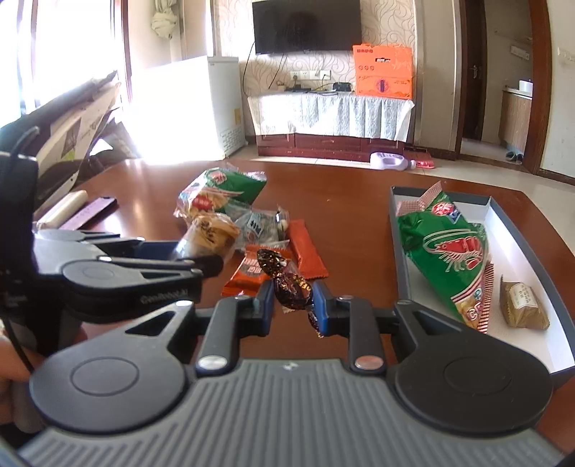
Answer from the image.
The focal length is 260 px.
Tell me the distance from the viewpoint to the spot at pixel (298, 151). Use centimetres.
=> It's 205.8 centimetres away.
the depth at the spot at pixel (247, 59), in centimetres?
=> The depth is 212.7 centimetres.
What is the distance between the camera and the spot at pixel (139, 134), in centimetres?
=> 209.2 centimetres, roughly.
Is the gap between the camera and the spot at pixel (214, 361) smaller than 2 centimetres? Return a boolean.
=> False
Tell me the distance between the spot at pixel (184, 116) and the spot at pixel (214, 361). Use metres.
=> Somewhere around 2.206 metres.
